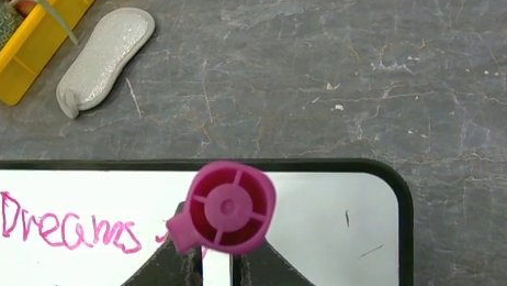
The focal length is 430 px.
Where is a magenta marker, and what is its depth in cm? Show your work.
Position in the image: (225, 217)
Endpoints: (184, 206), (273, 209)
Apparent size = √((273 − 184)² + (209 − 206)²) = 89 px
True size ≈ 1.8 cm
Depth = focal length × true size ÷ apparent size = 430 × 1.8 ÷ 89 = 8.7 cm
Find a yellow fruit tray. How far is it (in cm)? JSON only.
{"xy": [15, 67], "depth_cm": 54.0}
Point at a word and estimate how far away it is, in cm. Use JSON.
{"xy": [65, 232], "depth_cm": 25.7}
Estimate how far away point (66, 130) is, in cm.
50.4
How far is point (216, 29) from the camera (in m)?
0.48
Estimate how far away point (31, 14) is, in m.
0.53
